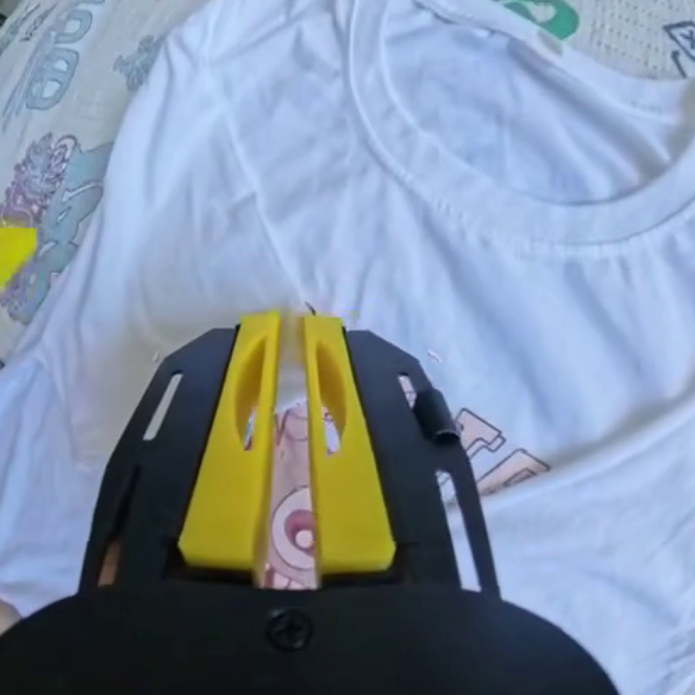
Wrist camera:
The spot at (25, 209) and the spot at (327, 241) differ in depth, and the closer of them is the spot at (327, 241).
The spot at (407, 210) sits 0.15 m from the camera.
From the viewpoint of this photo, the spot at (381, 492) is 0.07 m away.
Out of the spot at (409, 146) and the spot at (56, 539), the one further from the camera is the spot at (56, 539).
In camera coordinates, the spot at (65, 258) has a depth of 0.21 m.
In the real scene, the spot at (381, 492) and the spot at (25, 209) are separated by 0.33 m, point to point.
